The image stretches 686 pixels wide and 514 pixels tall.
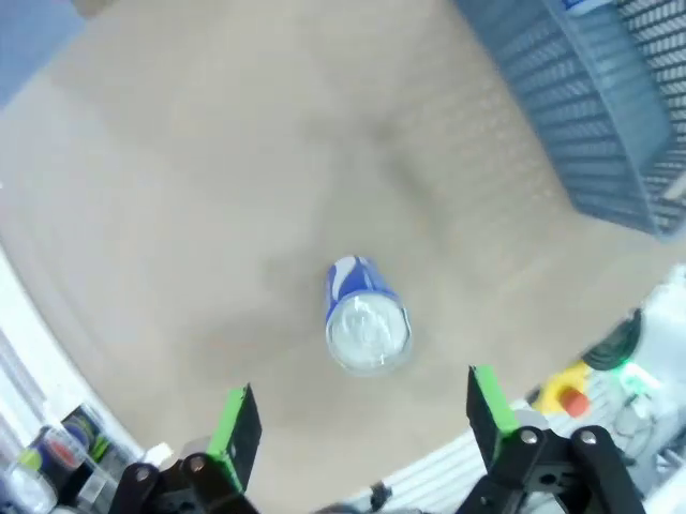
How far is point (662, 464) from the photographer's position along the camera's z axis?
0.631m

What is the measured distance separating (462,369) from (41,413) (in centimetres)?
50.6

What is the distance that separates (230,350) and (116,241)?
15.4 cm

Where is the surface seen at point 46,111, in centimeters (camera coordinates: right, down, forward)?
(-31.2, -17.0, 28.3)

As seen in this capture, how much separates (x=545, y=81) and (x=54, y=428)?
54.0 cm

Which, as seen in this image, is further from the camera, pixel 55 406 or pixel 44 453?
pixel 55 406

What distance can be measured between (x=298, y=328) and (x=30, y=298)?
0.306m

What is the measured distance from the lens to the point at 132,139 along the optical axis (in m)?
0.301

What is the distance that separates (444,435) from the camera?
39.6 cm

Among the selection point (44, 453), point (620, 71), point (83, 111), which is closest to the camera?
point (44, 453)

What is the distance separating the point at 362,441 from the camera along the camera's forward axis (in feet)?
1.275

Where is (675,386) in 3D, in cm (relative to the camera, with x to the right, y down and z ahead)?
(50.7, 17.0, 43.4)

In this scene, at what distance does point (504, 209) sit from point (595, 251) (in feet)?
0.414

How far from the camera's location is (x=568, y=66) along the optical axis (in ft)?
0.701

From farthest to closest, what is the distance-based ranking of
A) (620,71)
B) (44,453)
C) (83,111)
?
1. (620,71)
2. (83,111)
3. (44,453)

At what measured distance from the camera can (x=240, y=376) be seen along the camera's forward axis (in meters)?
0.361

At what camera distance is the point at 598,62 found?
12.41 inches

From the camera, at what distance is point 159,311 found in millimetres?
340

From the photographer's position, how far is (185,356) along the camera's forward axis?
0.352 metres

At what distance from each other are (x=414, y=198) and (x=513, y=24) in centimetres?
17.5

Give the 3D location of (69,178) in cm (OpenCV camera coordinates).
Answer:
(-27.7, -9.8, 30.2)

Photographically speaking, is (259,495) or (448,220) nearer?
(448,220)

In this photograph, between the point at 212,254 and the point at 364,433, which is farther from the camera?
the point at 364,433
